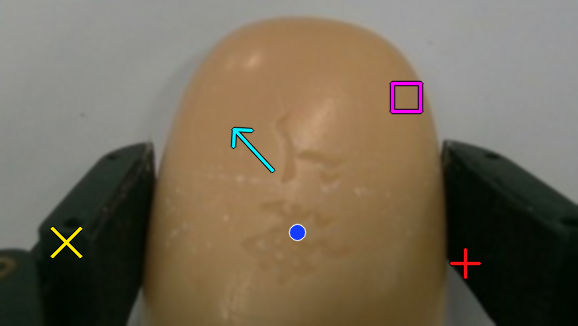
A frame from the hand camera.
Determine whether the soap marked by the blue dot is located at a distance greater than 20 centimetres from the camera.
no
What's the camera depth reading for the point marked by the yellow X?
around 6.3 centimetres
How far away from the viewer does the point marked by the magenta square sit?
around 8.8 centimetres
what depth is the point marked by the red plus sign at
around 8.7 centimetres
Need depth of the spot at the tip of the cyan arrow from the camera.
around 7.9 centimetres
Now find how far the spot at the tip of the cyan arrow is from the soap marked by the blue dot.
around 2.1 centimetres
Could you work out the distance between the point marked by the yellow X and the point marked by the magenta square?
around 6.4 centimetres
